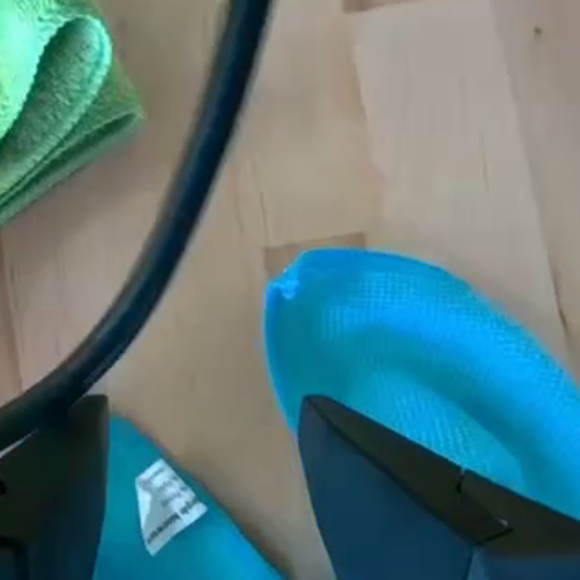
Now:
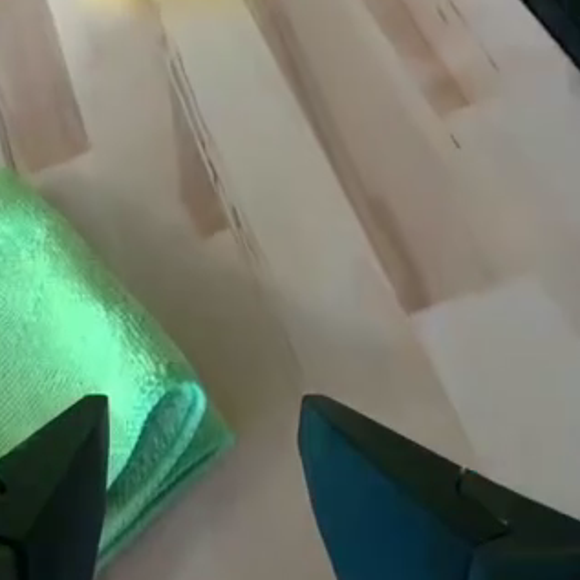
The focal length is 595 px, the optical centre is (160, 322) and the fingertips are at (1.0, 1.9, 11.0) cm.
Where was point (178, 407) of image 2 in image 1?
[83, 53]
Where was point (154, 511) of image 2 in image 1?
[52, 176]
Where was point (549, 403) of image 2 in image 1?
[456, 123]
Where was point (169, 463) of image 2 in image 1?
[70, 122]
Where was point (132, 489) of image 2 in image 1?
[30, 142]
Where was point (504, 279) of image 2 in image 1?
out of view
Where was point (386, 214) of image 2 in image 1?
out of view
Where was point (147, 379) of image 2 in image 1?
[47, 7]
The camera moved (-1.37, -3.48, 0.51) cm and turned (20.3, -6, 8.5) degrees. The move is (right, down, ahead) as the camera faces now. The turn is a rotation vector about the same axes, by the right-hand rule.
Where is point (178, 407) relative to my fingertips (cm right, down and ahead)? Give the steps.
Match in image 1: (83, 53)
Lens distortion: small
Without the rotation = (83, 53) rotated by (-20.3, 6, -8.5) degrees = (130, 289)
Shift in y = 289 - 407 = -118 px
Pixels from centre = 289 - 322 = -33 px
Depth = (focal length * move down - pixels from centre * move ahead) / shift = (595 * (-3.48) - (-33) * 0.51) / (-118) = (-2070.6 - (-16.83)) / (-118) = -2053.77 / (-118) = 17.4 cm
Right of the camera = (x - centre x) * depth / focal length = (178 - 160) * 17.4 / 595 = 0.5 cm
Down from the camera = (y - centre y) * depth / focal length = (407 - 322) * 17.4 / 595 = 2.5 cm
Offset = (right, down, depth) - fingertips = (0.5, 2.5, 17.4) - (1.0, 1.9, 11.0) = (-0.5, 0.6, 6.4) cm
Would the fingertips close on that exact spot? no
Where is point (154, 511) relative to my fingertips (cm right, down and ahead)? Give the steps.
Match in image 1: (52, 176)
Lens distortion: small
Without the rotation = (52, 176) rotated by (-20.3, 6, -8.5) degrees = (113, 402)
Shift in y = 402 - 511 = -109 px
Pixels from centre = 402 - 322 = 80 px
Depth = (focal length * move down - pixels from centre * move ahead) / shift = (595 * (-3.48) - 80 * 0.51) / (-109) = (-2070.6 - 40.8) / (-109) = -2111.4 / (-109) = 19.4 cm
Right of the camera = (x - centre x) * depth / focal length = (154 - 160) * 19.4 / 595 = -0.2 cm
Down from the camera = (y - centre y) * depth / focal length = (511 - 322) * 19.4 / 595 = 6.2 cm
Offset = (right, down, depth) - fingertips = (-0.2, 6.2, 19.4) - (1.0, 1.9, 11.0) = (-1.2, 4.3, 8.4) cm
Would the fingertips close on that exact spot? no
